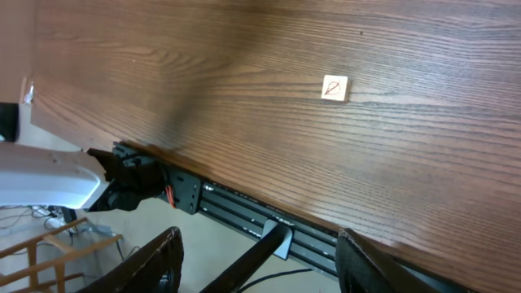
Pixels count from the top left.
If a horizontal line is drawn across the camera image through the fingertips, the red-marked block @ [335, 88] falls above it.
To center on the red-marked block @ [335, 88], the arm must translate right.
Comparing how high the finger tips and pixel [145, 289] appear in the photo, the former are higher.
